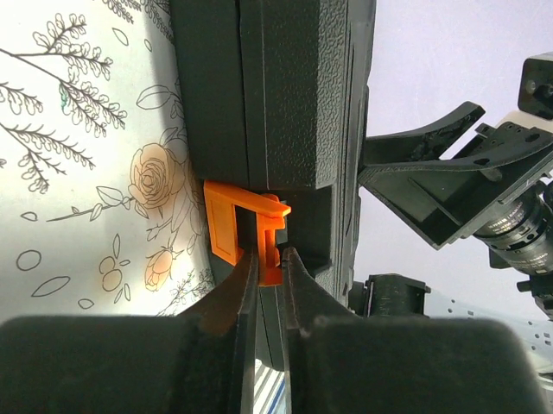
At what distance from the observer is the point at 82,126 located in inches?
3.90

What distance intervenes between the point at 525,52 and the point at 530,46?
0.012 metres

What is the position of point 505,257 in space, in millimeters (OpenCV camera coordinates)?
(201, 41, 294)

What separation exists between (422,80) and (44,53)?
2.444 feet

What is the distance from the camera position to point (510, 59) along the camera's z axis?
2.113 ft

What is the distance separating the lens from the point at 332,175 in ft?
0.449

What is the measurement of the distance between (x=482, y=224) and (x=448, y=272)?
601 millimetres

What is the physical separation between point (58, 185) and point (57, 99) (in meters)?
0.024

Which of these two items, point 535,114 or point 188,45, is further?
point 535,114

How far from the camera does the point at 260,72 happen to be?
0.117 meters

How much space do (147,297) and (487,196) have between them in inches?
8.59

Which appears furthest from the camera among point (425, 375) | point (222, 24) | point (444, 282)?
point (444, 282)

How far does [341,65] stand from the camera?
120 millimetres

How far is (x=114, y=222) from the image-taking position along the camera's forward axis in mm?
115

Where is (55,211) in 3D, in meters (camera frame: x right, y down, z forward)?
(-0.063, 0.000, 0.094)

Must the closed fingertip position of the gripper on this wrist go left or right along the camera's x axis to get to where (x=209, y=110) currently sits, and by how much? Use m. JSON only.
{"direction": "left", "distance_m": 0.024}

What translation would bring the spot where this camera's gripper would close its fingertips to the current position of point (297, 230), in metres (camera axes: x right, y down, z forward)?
(0.012, -0.010, 0.002)

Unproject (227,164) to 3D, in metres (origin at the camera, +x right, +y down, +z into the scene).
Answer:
(-0.021, -0.019, 0.138)

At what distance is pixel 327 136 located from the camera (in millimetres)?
127

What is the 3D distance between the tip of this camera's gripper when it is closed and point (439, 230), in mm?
151

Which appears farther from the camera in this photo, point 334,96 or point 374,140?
point 374,140

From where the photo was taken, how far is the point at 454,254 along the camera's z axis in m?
0.763

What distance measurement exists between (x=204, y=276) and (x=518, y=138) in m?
0.221

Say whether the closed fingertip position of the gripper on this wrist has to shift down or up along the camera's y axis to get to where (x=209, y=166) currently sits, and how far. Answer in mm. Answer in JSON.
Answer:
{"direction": "up", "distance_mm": 38}

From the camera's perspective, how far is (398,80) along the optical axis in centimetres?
70.7

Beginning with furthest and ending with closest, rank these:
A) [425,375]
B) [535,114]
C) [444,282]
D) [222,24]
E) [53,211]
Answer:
[444,282]
[535,114]
[222,24]
[53,211]
[425,375]
